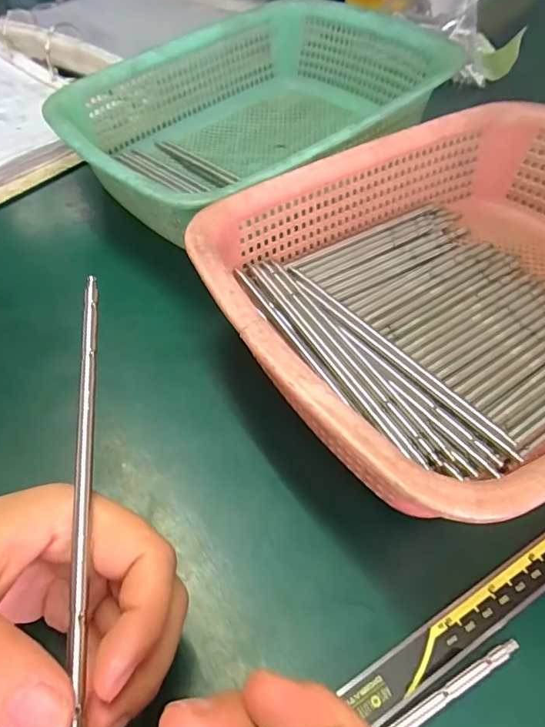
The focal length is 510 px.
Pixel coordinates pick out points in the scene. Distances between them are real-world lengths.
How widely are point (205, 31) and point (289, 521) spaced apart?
0.433m

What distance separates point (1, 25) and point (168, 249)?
0.440 m

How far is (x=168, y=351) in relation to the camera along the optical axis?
327 mm

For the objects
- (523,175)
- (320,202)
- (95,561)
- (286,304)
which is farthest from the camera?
(523,175)

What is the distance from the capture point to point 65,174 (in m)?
0.439

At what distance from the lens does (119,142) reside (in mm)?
450

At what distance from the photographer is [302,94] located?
50.8cm

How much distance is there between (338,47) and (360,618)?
476mm

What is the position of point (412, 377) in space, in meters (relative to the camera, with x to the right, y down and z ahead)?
(0.073, 0.007, 0.281)

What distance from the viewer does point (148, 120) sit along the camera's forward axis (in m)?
0.457

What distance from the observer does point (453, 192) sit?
398 mm

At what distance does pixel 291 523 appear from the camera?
25.7 cm

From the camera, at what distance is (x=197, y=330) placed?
333 mm

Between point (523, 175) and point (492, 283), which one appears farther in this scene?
point (523, 175)

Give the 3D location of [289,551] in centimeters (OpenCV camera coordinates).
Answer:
(0.6, 8.9, 24.7)

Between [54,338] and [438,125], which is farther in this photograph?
[438,125]

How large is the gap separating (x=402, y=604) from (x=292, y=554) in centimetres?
5.0

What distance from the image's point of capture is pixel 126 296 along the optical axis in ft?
1.183

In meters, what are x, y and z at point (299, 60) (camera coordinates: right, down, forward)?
(0.025, -0.305, 0.500)

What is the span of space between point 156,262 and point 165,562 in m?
0.258

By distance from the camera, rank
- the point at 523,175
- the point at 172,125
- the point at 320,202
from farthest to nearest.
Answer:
the point at 172,125 → the point at 523,175 → the point at 320,202

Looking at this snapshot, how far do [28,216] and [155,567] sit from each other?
1.172 feet

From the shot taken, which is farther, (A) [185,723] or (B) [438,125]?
(B) [438,125]
